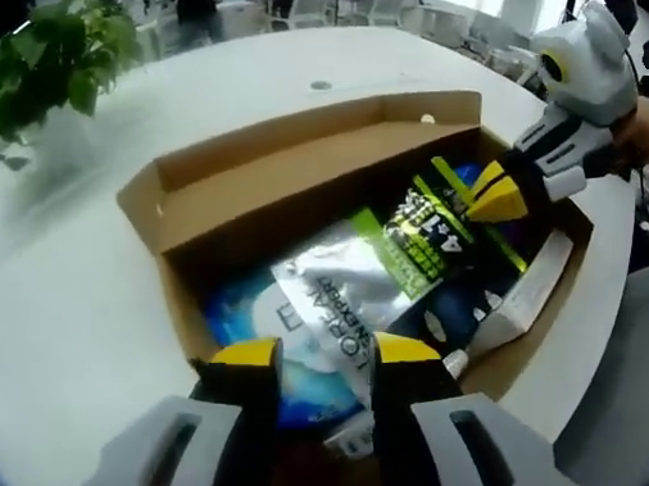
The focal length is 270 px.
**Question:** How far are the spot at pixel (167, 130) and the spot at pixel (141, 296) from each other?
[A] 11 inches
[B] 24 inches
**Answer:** A

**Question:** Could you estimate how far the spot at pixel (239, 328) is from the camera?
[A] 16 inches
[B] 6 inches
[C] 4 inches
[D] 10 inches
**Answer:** B

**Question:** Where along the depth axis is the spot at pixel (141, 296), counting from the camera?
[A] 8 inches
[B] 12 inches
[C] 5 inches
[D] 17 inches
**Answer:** A

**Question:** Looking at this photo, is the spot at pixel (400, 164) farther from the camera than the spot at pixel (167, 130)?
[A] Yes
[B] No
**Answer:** B

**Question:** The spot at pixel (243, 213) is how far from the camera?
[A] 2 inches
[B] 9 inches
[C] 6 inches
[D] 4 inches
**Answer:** C

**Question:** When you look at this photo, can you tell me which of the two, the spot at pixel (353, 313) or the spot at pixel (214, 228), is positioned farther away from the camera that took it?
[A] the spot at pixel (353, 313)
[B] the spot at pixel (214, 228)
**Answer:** A

